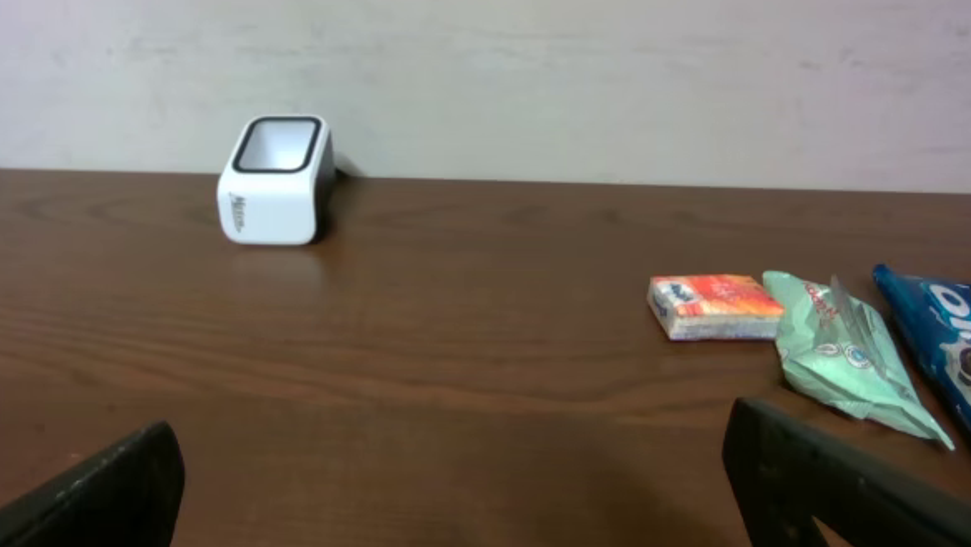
Question: For alignment with the mint-green packet at column 863, row 386, is a left correction of the hand required? Answer yes or no.
Answer: no

Question: How much reach is still needed along the approach axis to get level with the mint-green packet at column 863, row 386? Use metres.
Answer: 0.17

